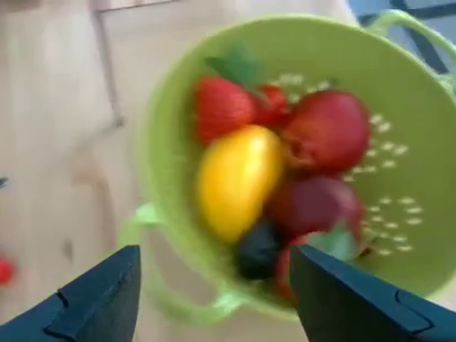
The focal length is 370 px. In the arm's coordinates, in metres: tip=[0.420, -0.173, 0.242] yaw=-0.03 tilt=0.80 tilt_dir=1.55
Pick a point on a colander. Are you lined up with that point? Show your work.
Colander: at (440, 204)
Spot straight below the gripper: (217, 289)
Error right in the image ≈ 0.106 m
Error up in the image ≈ 0.043 m
Image right, in the arm's axes = (cos(yaw), sin(yaw)) = (cos(-0.03), sin(-0.03)) = (1.000, -0.030)
Image up, in the arm's axes = (-sin(yaw), cos(yaw)) = (0.030, 1.000)
Move = error right × image right + error up × image up = 0.106 × (1.000, -0.030) + 0.043 × (0.030, 1.000) = (0.107, 0.040) m
New position = tip + move = (0.420, -0.173) + (0.107, 0.040) = (0.527, -0.133) m
Length of the move = √(0.107² + 0.040²) = 0.114 m
Lined up (within 0.02 m)? 0.114 ≥ 0.02, so no
